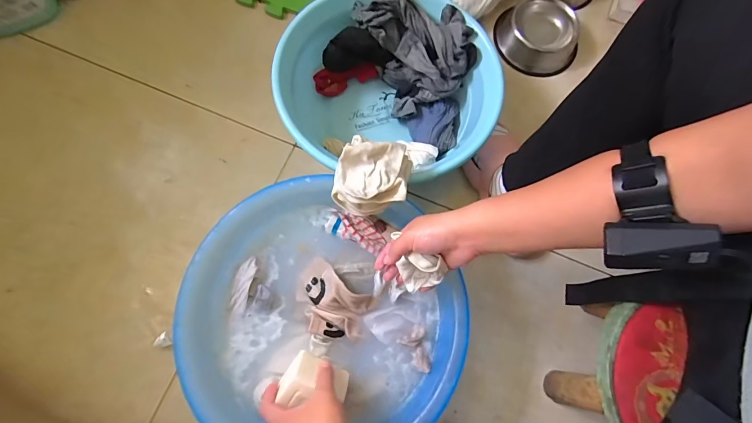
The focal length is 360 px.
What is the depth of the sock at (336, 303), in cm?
49.7
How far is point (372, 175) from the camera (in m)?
0.435
